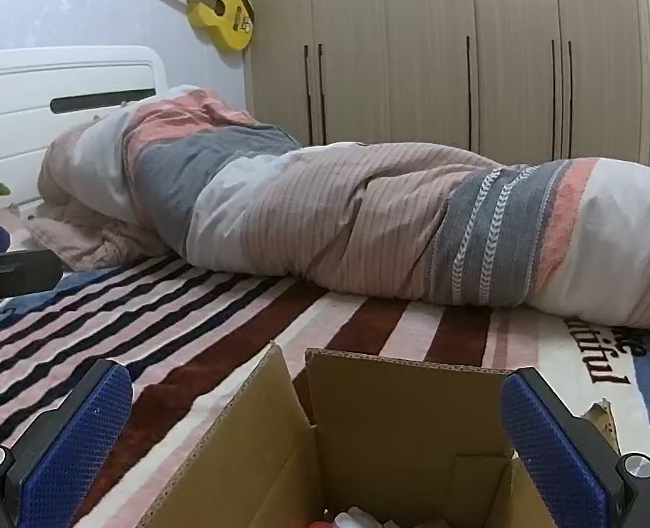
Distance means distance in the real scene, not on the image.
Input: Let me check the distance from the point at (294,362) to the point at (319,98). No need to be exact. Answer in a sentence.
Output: The distance is about 1.9 meters.
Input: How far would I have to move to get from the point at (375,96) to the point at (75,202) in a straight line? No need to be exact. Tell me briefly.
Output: Around 1.6 meters.
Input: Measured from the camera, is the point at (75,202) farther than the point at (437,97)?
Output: No.
